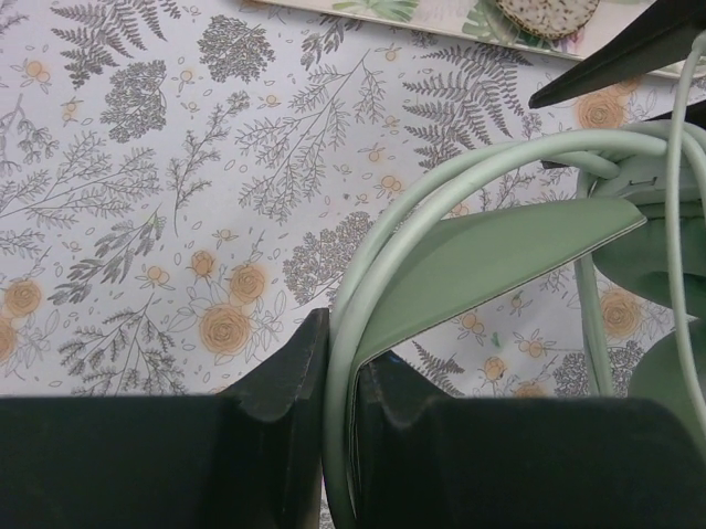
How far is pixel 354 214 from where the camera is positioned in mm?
356

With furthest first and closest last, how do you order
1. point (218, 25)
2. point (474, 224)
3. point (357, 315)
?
point (218, 25), point (474, 224), point (357, 315)

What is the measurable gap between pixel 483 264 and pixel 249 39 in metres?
0.331

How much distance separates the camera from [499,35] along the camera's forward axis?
1.208ft

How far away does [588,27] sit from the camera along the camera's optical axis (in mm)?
376

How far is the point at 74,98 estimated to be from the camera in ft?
1.134

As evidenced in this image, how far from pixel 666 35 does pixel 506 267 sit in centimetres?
12.2

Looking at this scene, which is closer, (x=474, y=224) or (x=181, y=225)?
(x=474, y=224)

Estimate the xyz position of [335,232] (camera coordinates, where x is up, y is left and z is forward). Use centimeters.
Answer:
(2.6, 1.4, 35.4)

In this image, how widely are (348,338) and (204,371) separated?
274 millimetres

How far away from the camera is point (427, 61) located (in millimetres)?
369

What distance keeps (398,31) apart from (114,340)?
345mm

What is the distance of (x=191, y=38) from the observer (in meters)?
0.355

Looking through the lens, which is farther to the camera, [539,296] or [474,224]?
[539,296]

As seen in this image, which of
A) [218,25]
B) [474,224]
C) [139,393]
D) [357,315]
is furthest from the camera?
[218,25]

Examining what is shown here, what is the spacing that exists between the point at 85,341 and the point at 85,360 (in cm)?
1.5

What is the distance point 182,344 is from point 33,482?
0.334m

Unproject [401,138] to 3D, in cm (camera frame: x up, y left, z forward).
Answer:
(10.5, -4.1, 36.3)

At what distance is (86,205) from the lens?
0.341m

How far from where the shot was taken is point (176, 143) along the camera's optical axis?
0.349m

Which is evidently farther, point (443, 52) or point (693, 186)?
point (443, 52)

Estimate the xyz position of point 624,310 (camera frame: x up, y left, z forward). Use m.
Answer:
(-0.039, -0.230, 0.368)

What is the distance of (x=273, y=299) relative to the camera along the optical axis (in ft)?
1.139
